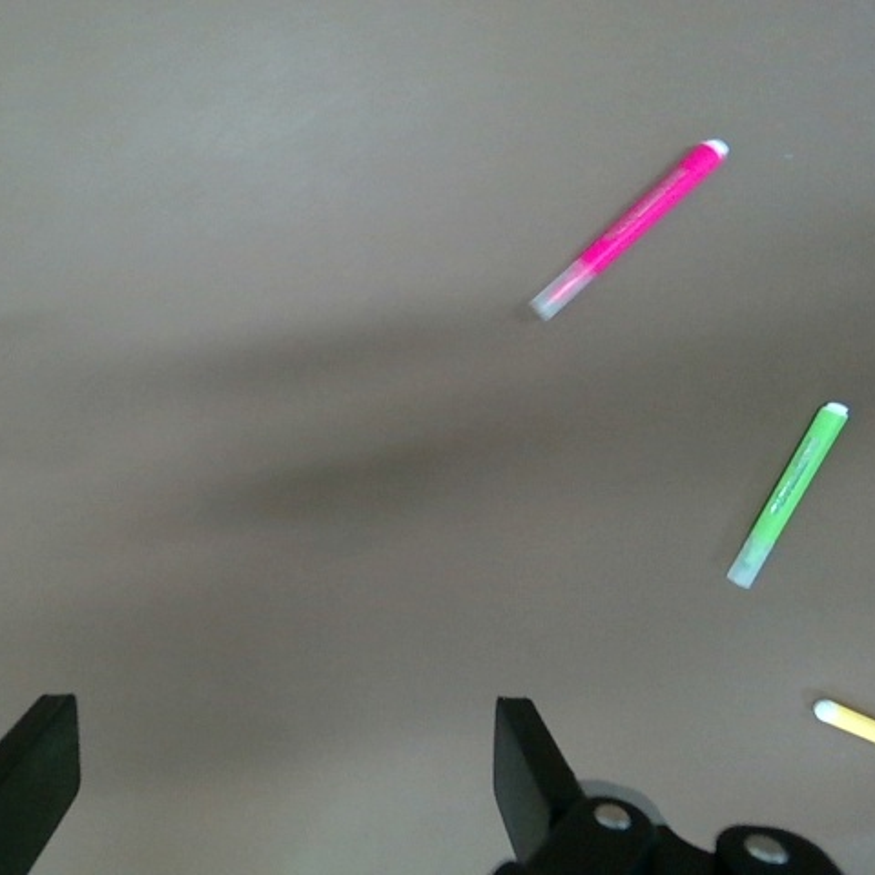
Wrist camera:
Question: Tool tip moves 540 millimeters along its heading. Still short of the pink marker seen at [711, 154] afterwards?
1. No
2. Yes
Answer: 1

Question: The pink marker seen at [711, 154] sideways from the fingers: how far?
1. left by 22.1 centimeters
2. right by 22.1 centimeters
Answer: 2

